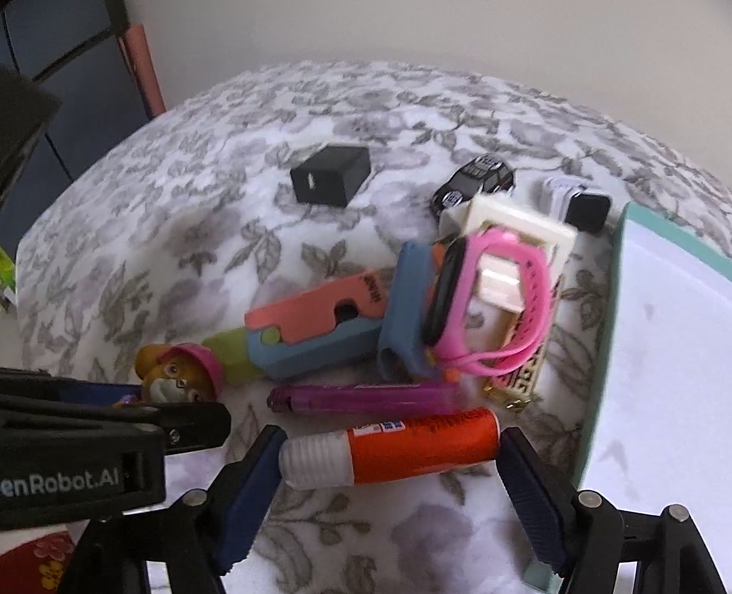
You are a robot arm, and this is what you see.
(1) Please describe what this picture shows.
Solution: A robotic gripper holds an orange and white tube above a cluster of small toys and other items, including a pink-strapped watch and a small black car.
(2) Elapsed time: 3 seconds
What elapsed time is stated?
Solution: The stated elapsed time is 3 seconds.
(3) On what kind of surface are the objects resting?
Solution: The objects are resting on a surface covered with a white and grey floral fabric.
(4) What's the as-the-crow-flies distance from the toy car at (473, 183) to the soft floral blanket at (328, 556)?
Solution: about 0.219 meters
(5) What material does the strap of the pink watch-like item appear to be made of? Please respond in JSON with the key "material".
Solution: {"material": "silicone or rubber"}
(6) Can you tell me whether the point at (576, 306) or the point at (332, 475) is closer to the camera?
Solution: the point at (332, 475)
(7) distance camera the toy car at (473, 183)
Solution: about 0.202 meters
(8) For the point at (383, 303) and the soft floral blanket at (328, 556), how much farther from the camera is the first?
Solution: about 0.048 meters
